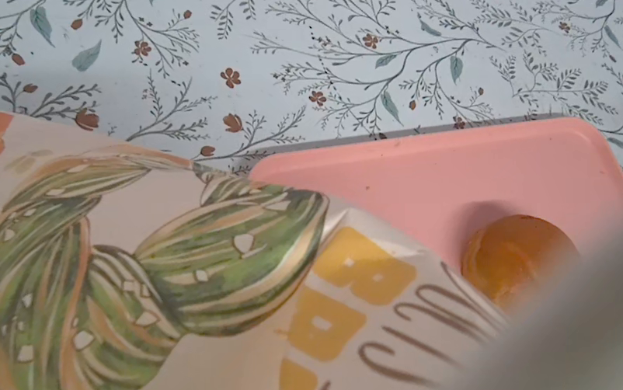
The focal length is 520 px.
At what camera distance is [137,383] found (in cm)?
11.4

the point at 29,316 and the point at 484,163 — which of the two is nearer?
the point at 29,316

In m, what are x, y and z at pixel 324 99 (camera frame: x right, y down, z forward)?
(0.008, -0.073, 0.449)

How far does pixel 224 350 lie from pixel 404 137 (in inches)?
13.91

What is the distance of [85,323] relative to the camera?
0.409ft

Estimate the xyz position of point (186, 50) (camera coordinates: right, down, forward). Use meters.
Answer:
(-0.101, -0.105, 0.417)

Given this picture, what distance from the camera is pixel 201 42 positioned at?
42.7cm

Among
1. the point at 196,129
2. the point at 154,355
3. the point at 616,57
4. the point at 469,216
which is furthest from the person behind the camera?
the point at 616,57

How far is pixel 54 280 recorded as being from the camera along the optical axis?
134mm

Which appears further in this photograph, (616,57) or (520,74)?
(616,57)

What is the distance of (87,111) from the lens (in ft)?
1.195

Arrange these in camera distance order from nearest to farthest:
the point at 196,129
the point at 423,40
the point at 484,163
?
the point at 196,129 → the point at 484,163 → the point at 423,40

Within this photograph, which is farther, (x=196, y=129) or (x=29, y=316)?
(x=196, y=129)

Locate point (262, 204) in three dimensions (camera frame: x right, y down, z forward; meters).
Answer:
(-0.014, 0.003, 0.144)

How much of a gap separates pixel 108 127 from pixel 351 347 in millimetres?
304

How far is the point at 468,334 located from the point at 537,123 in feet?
1.478

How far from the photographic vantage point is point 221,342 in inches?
4.58

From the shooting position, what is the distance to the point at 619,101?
60.2 cm

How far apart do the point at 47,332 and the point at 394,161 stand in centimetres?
34.9

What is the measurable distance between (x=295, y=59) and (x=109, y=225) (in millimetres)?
336

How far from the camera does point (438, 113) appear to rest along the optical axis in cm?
49.2

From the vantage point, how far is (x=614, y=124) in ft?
1.909

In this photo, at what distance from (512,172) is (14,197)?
0.426 metres
